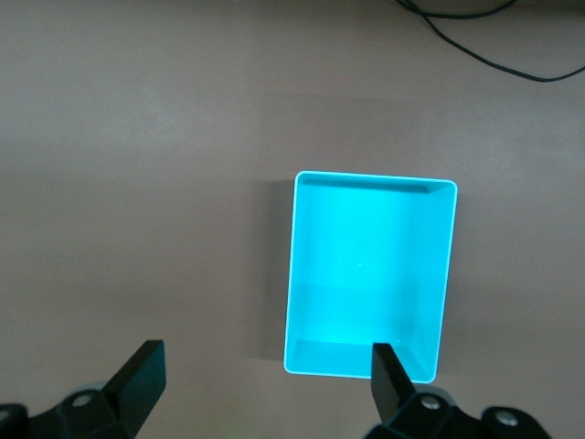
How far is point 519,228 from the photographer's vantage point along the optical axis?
61.9 centimetres

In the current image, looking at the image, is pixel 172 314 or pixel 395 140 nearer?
pixel 395 140

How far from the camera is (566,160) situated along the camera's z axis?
1.985 ft

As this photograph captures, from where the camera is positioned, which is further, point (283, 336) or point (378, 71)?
point (283, 336)

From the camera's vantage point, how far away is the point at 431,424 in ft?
0.31

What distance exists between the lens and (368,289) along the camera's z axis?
0.64 metres

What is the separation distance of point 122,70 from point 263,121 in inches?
10.40

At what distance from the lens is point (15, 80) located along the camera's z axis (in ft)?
2.05

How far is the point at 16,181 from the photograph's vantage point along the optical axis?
0.64 m

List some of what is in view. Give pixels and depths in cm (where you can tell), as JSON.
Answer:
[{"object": "bin", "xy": [362, 359], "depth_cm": 59.8}, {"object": "cable", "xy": [478, 57]}]

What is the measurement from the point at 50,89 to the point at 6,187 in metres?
0.20

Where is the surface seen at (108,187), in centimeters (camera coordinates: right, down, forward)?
(-33.8, -6.0, 63.9)

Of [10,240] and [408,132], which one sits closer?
[408,132]

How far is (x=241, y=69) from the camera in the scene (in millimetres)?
610

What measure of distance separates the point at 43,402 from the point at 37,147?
0.49 m

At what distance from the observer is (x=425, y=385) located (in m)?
0.65

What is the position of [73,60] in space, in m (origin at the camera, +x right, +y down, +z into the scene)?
(-0.391, -0.283, 0.619)

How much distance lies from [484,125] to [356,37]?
0.27 meters
